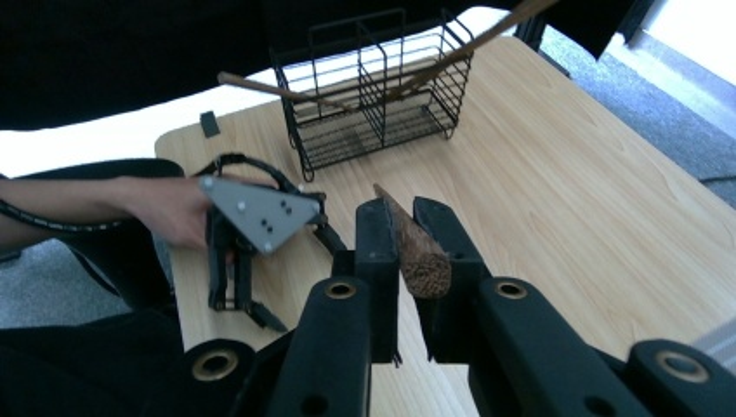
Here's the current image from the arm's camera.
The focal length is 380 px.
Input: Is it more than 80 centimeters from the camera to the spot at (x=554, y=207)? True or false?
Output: false
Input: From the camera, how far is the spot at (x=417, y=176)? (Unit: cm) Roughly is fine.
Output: 47 centimeters
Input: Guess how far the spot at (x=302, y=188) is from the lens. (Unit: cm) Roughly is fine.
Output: 46 centimeters
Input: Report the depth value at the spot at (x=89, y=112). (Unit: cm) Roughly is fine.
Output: 119 centimeters
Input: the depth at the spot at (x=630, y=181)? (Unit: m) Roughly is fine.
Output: 0.45 meters
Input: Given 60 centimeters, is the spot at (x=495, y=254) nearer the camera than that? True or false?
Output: true
